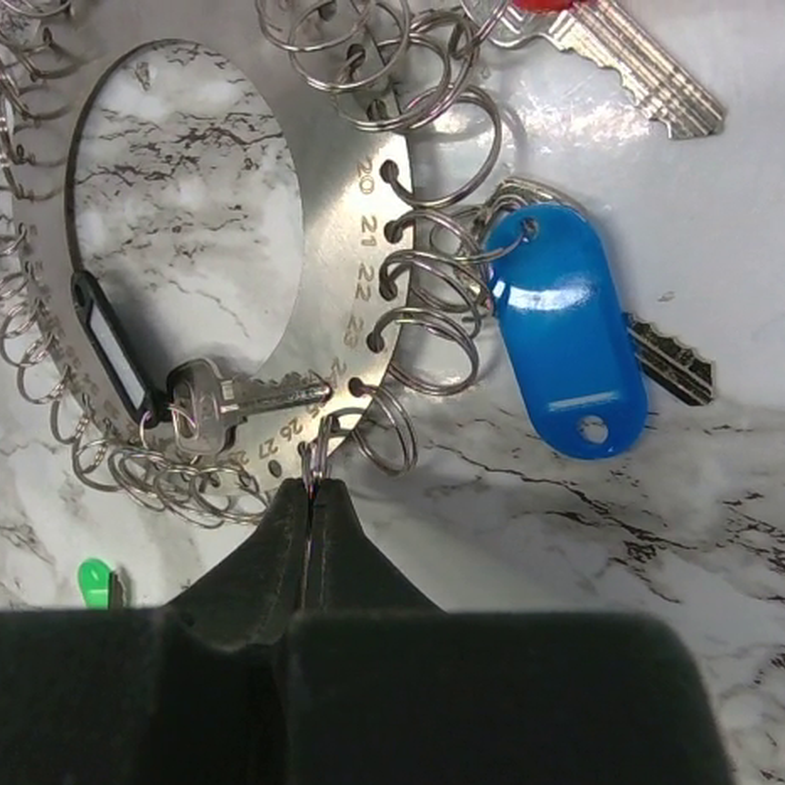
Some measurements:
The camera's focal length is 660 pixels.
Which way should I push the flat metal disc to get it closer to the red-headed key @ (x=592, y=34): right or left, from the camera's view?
right
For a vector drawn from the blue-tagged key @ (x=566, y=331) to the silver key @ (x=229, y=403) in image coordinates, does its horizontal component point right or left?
left
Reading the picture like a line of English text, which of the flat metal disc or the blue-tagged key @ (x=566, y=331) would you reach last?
the blue-tagged key
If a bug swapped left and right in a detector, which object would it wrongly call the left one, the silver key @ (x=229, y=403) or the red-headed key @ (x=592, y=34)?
the red-headed key
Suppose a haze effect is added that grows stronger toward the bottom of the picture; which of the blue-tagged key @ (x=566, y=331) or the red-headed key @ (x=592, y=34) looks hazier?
the blue-tagged key
